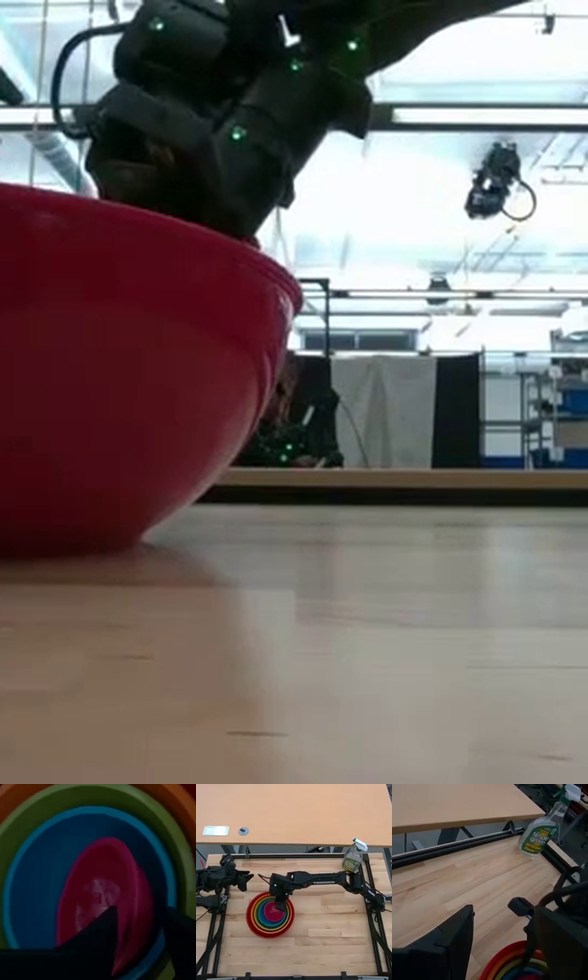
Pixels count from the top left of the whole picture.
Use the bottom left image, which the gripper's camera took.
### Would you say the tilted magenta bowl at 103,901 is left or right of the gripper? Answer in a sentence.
Measured against the claw, the tilted magenta bowl at 103,901 lies left.

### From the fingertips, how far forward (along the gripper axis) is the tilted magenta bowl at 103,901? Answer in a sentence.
The approach-axis offset between the TCP and the tilted magenta bowl at 103,901 is 2.8 centimetres.

